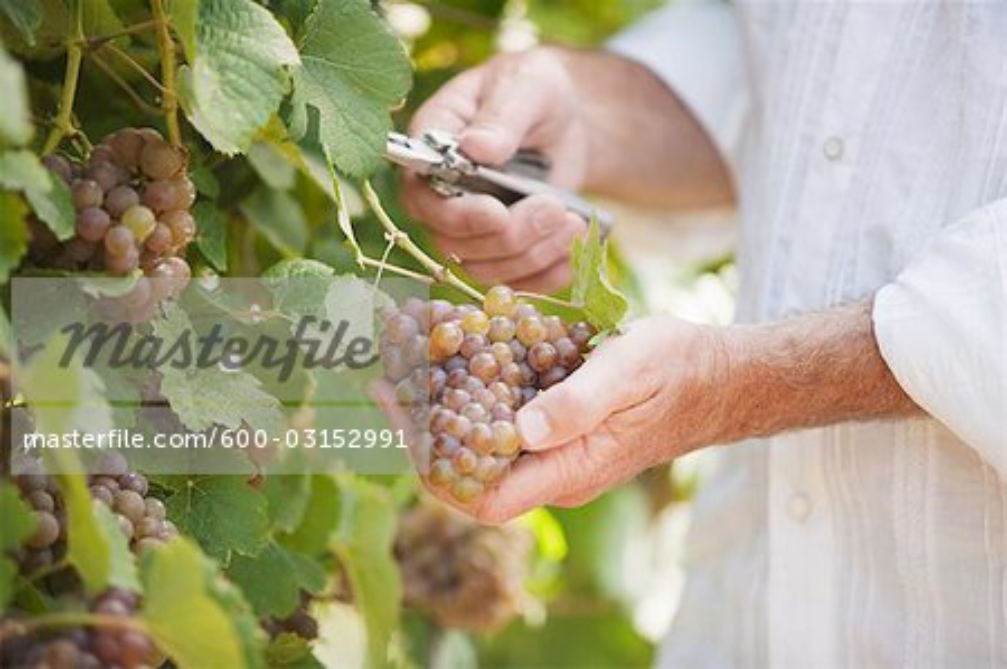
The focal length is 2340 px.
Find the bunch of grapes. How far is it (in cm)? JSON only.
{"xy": [475, 379], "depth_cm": 126.2}
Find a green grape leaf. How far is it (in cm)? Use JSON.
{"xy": [213, 390], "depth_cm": 123.2}
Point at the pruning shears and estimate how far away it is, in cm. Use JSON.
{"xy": [484, 177], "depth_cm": 150.9}
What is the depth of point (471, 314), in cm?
127.5
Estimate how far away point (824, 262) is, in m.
1.574
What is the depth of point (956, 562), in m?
1.475
